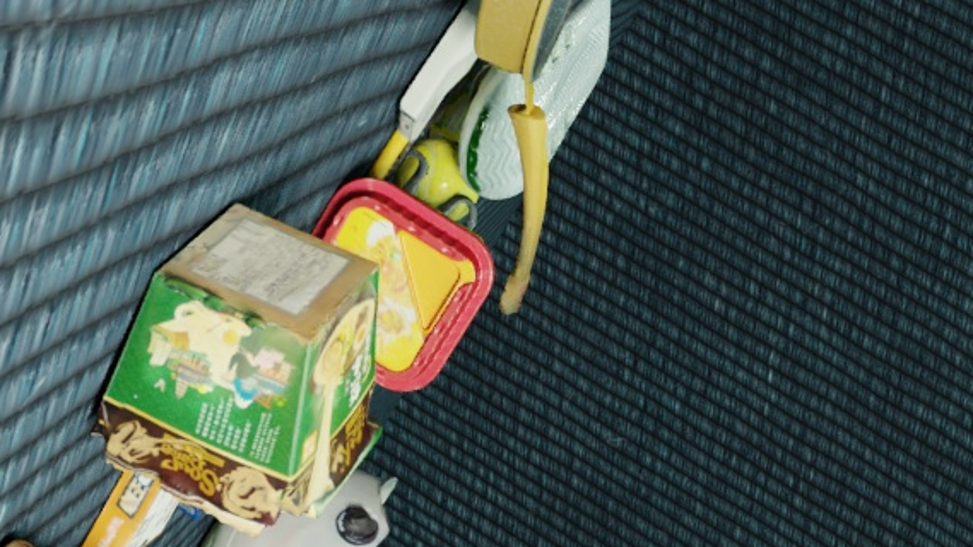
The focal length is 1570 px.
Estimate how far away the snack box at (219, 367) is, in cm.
72.9
